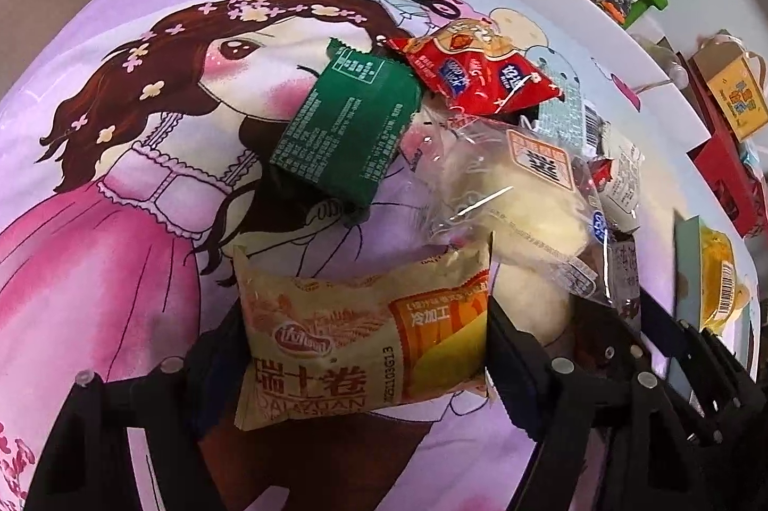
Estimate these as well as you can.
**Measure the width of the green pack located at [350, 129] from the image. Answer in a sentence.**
The green pack located at [350, 129] is approximately 4.2 centimeters in width.

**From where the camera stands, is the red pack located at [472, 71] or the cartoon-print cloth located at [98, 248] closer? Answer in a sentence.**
Checking the red pack located at [472, 71] against the cartoon-print cloth located at [98, 248], the one with less depth is the cartoon-print cloth.

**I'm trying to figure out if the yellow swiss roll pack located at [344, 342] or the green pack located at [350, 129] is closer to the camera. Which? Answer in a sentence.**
Of the two, the yellow swiss roll pack located at [344, 342] and the green pack located at [350, 129], the one nearest the camera is the yellow swiss roll pack.

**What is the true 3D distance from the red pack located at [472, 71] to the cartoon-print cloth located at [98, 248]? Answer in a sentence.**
As the crow flies, the red pack located at [472, 71] to the cartoon-print cloth located at [98, 248] is 18.3 centimeters.

